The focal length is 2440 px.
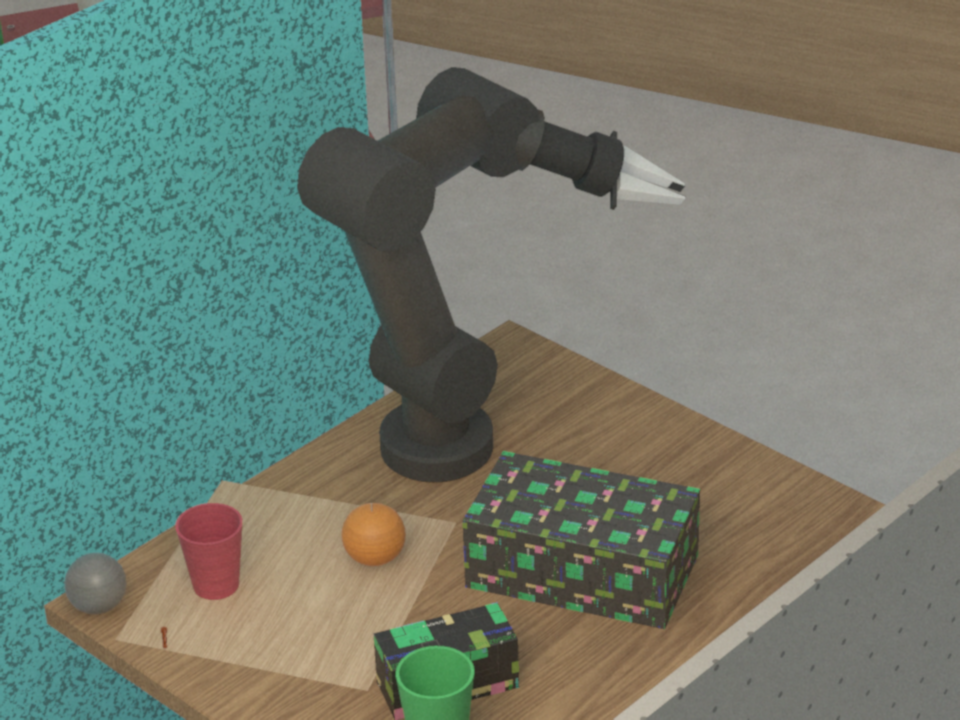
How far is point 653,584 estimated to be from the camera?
2566 mm

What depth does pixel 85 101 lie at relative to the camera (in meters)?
2.77

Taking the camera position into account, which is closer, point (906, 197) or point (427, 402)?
point (427, 402)

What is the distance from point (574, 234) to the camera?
4.54 m

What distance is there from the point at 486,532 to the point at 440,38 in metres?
2.69

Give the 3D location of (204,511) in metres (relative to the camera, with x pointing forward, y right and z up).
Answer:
(2.659, -0.300, -0.165)

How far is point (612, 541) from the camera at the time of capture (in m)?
2.57

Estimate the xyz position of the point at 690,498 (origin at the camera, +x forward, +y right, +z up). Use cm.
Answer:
(262.9, 22.7, -14.9)

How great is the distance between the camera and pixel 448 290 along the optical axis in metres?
4.39

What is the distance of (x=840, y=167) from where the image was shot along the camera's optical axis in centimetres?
471.2

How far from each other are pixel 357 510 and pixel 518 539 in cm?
19.6

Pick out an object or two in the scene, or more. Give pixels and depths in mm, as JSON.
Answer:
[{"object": "ball", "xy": [95, 583], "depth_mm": 2601}]

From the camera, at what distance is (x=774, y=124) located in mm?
4859

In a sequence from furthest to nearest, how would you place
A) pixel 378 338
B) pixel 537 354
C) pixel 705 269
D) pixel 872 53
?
pixel 872 53
pixel 705 269
pixel 537 354
pixel 378 338

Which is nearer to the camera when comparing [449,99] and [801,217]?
[449,99]

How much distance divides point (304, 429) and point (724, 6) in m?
1.86

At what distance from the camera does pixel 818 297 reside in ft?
14.22

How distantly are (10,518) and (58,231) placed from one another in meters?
0.37
